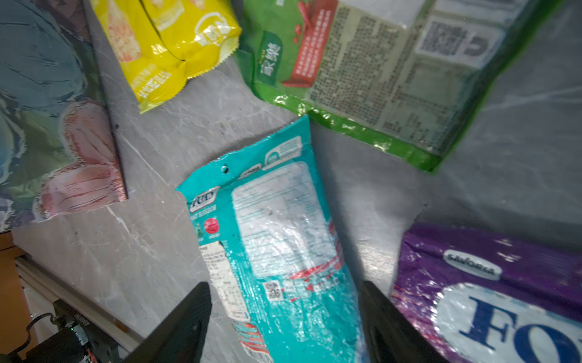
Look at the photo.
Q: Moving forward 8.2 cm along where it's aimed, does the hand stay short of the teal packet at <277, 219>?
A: No
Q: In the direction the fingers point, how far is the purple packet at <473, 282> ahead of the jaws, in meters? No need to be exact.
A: 0.01 m
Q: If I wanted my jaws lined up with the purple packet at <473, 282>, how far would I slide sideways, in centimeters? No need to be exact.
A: Right 10 cm
